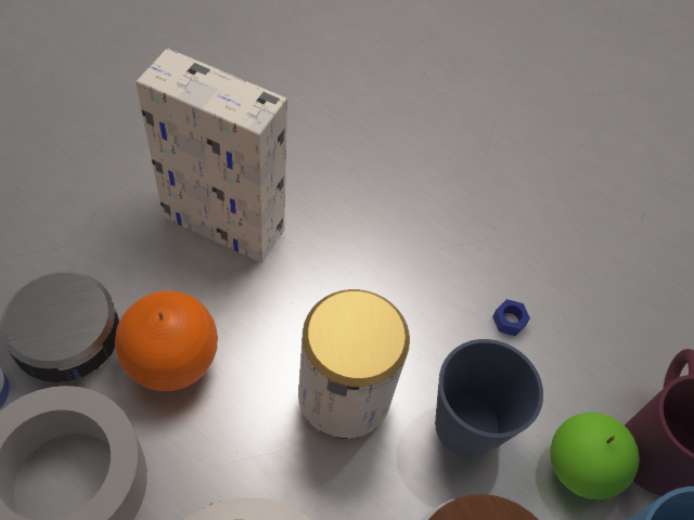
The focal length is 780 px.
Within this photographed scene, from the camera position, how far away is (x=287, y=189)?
0.727m

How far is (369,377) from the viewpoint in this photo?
0.512 meters

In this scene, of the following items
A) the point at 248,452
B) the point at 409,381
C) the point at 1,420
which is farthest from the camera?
the point at 409,381

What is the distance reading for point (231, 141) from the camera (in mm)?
560

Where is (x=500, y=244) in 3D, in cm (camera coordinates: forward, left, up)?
(71.3, -14.0, 1.4)

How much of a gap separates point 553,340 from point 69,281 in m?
0.402

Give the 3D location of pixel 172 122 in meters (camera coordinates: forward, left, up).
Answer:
(0.576, 0.129, 0.101)

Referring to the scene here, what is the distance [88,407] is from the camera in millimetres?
549

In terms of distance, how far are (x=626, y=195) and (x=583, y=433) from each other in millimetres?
288

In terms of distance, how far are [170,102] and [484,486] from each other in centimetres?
36.8

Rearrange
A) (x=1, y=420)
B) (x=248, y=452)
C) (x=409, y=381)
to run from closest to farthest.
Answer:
(x=1, y=420) → (x=248, y=452) → (x=409, y=381)

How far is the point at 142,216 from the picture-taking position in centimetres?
69.8

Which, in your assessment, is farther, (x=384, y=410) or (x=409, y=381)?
(x=409, y=381)

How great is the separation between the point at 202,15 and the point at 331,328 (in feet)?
1.532

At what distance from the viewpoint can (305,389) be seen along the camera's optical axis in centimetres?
56.5

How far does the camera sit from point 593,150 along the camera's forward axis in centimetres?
78.4

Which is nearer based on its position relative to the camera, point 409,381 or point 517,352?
point 517,352

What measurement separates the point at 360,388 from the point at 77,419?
21.1cm

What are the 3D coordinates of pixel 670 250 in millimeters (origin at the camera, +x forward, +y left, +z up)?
(724, -301, 9)

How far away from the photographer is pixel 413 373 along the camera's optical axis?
25.06 inches

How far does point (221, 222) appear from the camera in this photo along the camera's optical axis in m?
0.657

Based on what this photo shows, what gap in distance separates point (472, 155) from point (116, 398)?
0.403 meters
